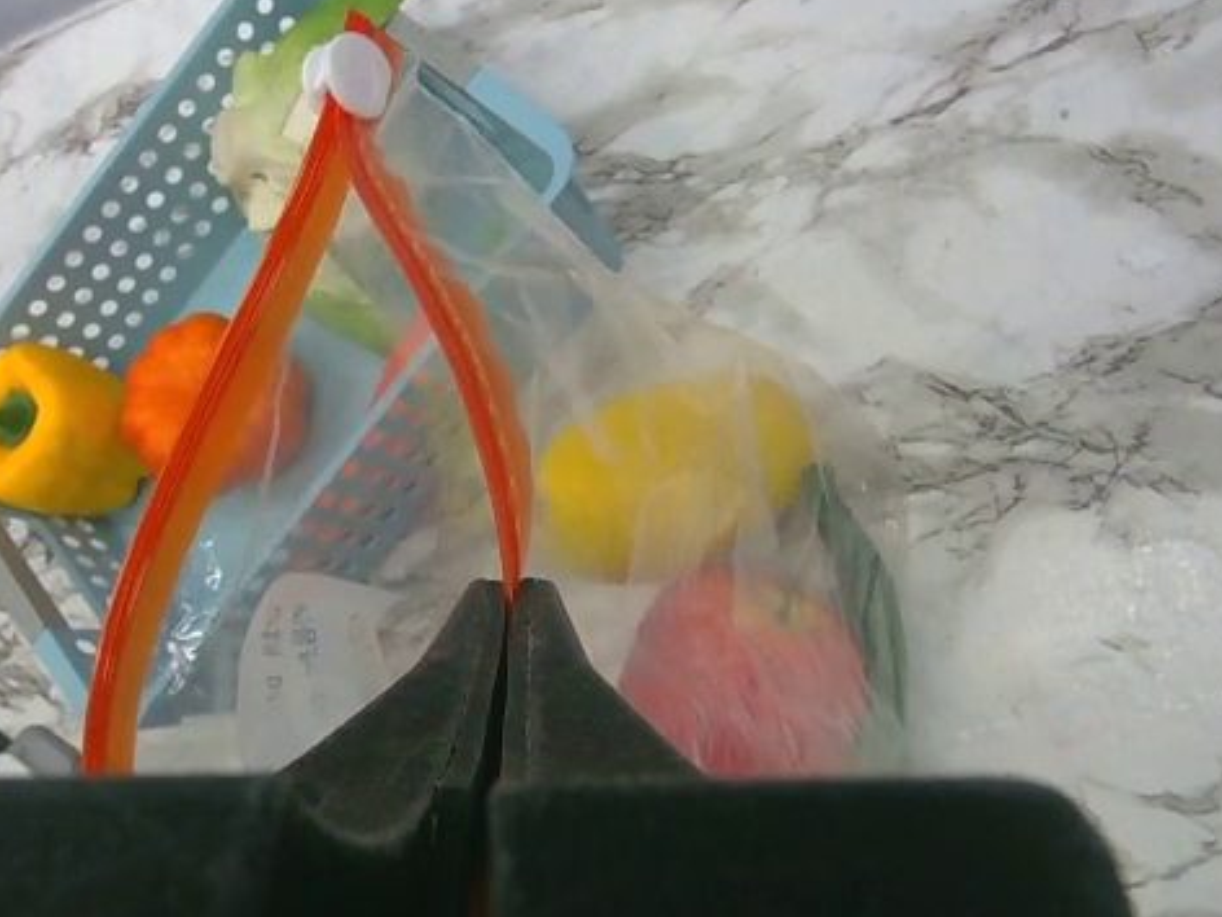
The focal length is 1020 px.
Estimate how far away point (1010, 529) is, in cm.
35.8
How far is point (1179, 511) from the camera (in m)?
0.34
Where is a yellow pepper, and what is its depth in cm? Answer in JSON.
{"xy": [37, 428], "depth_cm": 45.0}
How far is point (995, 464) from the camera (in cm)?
36.4
